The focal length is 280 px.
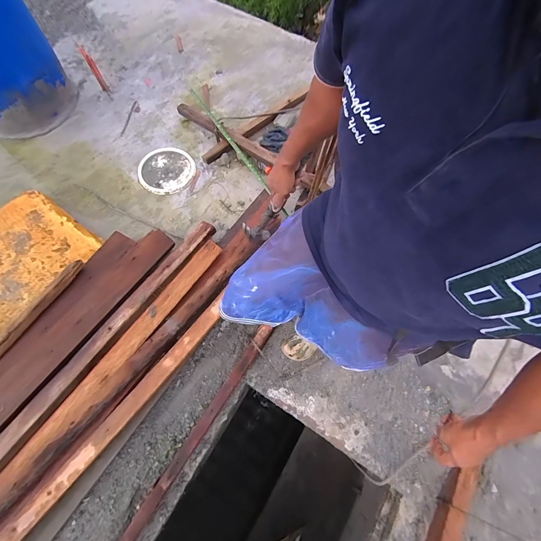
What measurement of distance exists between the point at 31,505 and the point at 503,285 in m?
1.337

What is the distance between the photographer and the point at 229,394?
43.64 inches

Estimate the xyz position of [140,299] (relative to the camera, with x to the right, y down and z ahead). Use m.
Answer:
(-0.542, 0.120, 1.178)

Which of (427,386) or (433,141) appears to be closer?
(433,141)

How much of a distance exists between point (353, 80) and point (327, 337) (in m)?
0.645

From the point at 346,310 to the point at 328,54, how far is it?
460 mm

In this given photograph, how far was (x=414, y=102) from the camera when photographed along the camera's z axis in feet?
0.671

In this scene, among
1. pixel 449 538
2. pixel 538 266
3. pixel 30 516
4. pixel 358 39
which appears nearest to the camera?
pixel 538 266

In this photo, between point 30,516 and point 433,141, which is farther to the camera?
point 30,516

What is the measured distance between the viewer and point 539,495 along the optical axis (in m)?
1.057

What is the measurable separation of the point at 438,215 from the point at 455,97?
80 mm

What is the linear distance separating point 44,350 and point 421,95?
137.4 cm

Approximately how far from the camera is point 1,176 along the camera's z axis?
1500 mm

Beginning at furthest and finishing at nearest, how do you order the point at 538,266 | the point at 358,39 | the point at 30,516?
the point at 30,516 → the point at 358,39 → the point at 538,266

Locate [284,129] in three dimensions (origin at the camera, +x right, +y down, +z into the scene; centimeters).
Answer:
(8.3, -84.6, 170.2)

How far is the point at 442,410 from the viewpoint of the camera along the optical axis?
3.753ft

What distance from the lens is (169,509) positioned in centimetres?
102.5

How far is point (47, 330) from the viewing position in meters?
1.103

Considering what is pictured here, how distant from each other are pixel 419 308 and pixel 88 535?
1302 mm

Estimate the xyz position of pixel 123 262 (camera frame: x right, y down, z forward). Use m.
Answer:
(-0.645, -0.037, 1.238)

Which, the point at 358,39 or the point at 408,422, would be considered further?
the point at 408,422

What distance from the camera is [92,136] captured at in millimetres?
1650

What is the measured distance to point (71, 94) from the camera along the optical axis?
5.483 feet
